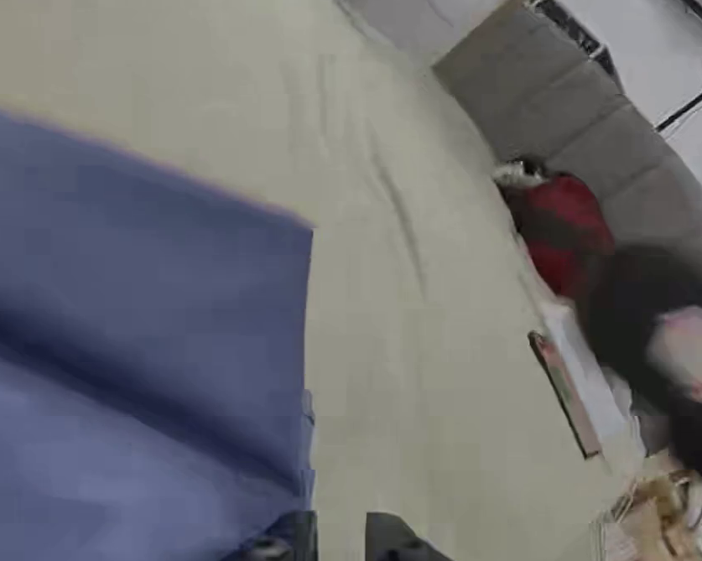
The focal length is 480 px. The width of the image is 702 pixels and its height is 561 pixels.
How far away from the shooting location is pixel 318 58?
1.863 ft

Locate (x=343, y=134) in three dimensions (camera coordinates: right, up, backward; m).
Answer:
(-0.007, 0.148, -0.471)

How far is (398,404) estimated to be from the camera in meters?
0.287

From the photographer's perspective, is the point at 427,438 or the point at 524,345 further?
the point at 524,345

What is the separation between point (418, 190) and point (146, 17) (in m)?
0.343

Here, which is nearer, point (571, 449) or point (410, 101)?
point (571, 449)

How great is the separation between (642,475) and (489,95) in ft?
3.009

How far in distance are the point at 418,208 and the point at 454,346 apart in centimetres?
17.8

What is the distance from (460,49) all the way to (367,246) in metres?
1.074

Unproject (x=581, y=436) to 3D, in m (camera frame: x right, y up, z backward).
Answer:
(0.273, -0.180, -0.499)

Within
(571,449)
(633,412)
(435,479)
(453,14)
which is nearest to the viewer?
(435,479)

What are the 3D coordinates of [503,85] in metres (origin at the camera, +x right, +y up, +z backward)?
(0.376, 0.485, -1.085)

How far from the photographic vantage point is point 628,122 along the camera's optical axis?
86.7 centimetres

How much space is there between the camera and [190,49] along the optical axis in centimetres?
34.1

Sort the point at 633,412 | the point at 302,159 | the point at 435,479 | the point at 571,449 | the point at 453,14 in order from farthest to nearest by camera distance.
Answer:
the point at 453,14 → the point at 633,412 → the point at 571,449 → the point at 302,159 → the point at 435,479

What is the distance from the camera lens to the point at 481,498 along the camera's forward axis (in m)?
0.297

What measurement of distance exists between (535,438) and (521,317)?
0.192m

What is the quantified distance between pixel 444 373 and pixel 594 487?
276 millimetres

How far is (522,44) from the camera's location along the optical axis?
1.071 meters

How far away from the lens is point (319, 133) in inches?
16.76

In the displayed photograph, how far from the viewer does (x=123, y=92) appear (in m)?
0.250

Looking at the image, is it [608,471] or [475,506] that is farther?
[608,471]

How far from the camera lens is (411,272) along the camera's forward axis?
40.5cm
